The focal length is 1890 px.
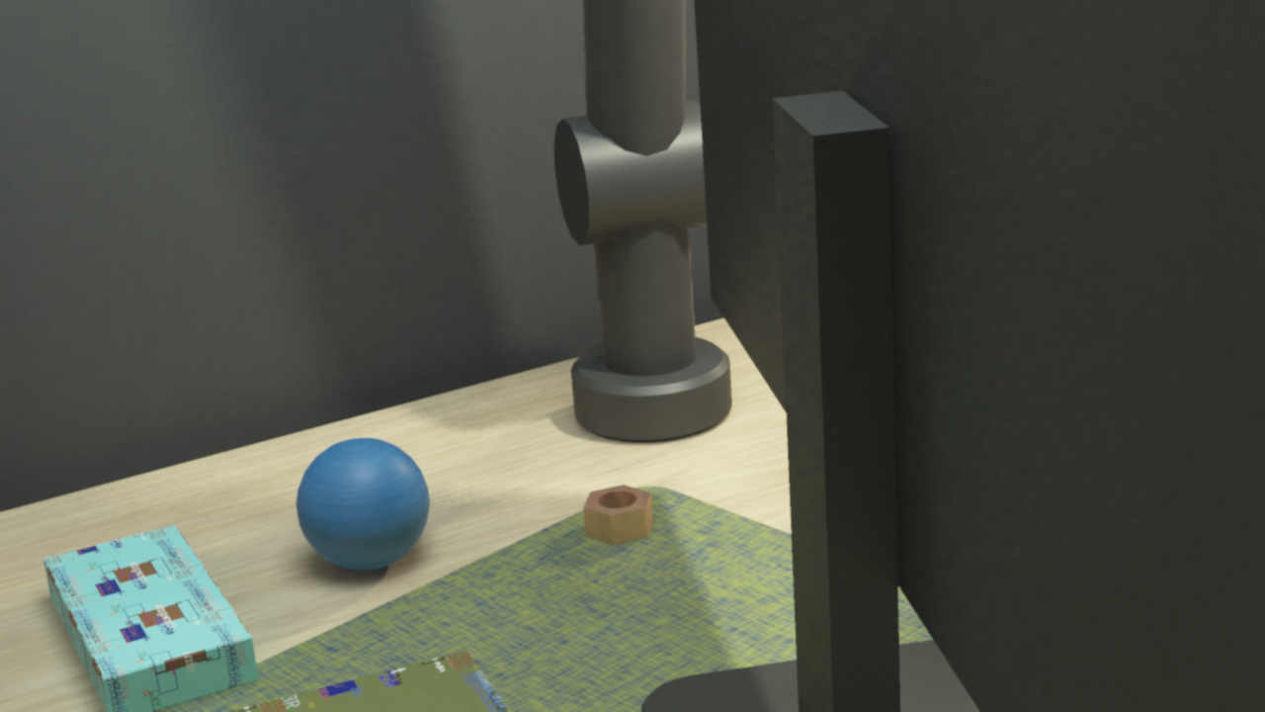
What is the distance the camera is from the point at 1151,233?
416 millimetres

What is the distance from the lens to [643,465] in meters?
1.053

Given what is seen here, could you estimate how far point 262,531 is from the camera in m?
1.007

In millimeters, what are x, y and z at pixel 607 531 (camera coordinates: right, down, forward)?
(-13, 89, 962)

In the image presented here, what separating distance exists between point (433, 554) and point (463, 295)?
0.271m

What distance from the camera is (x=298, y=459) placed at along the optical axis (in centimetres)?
109.4

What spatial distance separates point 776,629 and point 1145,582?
0.437m

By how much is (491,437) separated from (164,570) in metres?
0.242

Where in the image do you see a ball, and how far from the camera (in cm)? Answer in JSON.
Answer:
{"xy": [363, 503], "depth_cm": 91.9}

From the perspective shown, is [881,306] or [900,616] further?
[900,616]

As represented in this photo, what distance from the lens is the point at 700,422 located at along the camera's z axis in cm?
108.2

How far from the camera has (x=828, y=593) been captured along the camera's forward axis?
66.1 cm

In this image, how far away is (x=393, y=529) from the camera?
3.039ft

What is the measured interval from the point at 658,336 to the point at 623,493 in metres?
0.126

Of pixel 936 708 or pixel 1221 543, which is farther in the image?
pixel 936 708

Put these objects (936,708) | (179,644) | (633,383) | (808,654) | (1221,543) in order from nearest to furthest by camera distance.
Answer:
1. (1221,543)
2. (808,654)
3. (936,708)
4. (179,644)
5. (633,383)

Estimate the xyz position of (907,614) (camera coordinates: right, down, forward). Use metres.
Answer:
(0.128, 0.120, 0.876)

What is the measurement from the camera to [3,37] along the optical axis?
1.015 m
